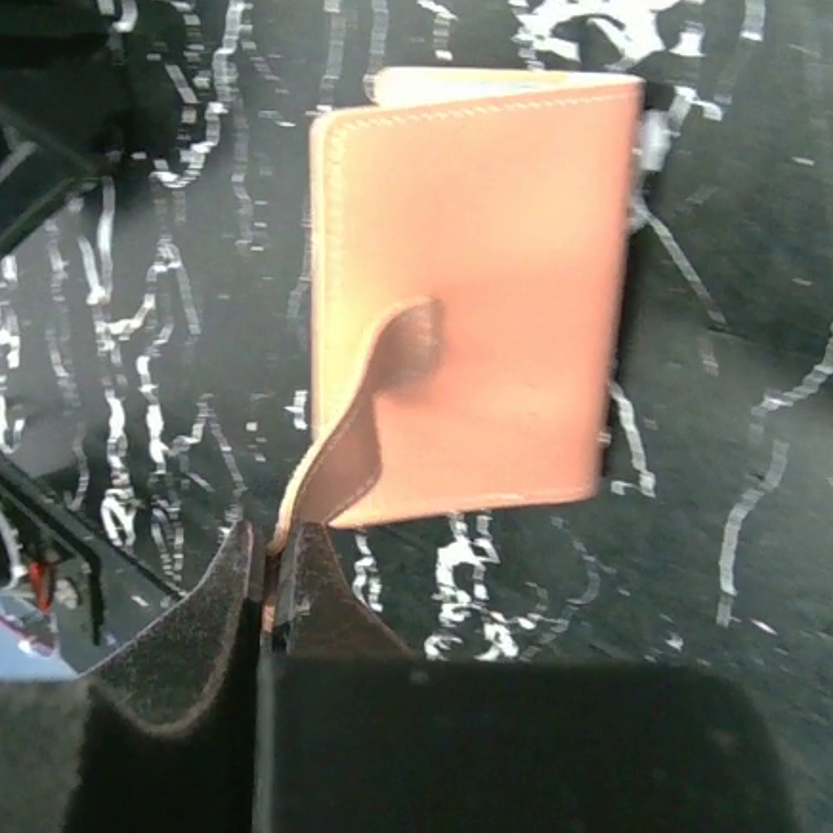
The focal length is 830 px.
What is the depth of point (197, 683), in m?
0.075
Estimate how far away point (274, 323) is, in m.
0.309
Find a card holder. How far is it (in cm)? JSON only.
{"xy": [470, 174], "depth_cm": 18.1}
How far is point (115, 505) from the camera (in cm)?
44.0
